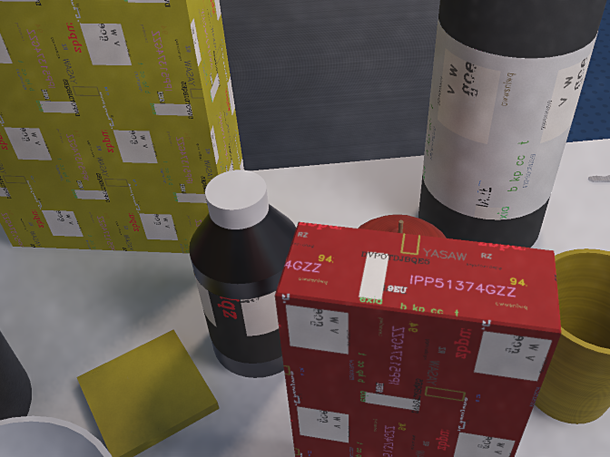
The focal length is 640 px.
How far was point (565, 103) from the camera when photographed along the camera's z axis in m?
0.357

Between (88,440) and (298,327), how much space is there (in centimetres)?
16.3

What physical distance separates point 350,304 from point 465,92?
7.85 inches

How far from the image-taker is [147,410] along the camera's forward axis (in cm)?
36.0

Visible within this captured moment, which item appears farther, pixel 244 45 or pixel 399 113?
pixel 399 113

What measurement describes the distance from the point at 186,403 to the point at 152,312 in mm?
80

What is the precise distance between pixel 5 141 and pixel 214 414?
0.689 ft

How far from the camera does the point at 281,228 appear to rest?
13.02 inches

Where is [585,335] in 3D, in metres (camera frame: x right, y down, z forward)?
(0.161, 0.061, 0.362)

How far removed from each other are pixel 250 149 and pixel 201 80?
1.921ft

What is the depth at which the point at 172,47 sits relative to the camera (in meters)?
0.342

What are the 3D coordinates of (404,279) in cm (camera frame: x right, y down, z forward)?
(3.3, 1.7, 20.9)

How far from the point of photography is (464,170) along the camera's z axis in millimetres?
391

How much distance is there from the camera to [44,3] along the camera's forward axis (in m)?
0.333

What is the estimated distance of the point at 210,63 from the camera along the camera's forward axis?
373mm

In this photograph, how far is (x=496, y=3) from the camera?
0.315m

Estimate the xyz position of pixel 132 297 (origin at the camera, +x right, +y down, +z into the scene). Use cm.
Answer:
(-11.4, 4.6, 42.9)

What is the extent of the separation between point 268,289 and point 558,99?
0.191 metres

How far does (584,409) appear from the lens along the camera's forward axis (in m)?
0.332
